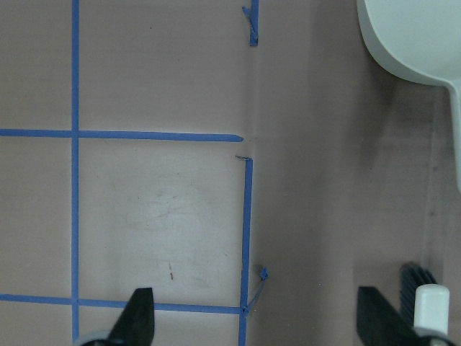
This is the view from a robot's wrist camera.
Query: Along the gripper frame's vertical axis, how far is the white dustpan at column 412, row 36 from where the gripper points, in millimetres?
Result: Up by 203 mm
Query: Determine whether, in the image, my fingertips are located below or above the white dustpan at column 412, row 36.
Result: Below
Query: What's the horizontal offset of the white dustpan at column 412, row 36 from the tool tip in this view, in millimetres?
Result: Right by 217 mm
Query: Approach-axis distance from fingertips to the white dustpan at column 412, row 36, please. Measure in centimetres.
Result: 29.5 cm
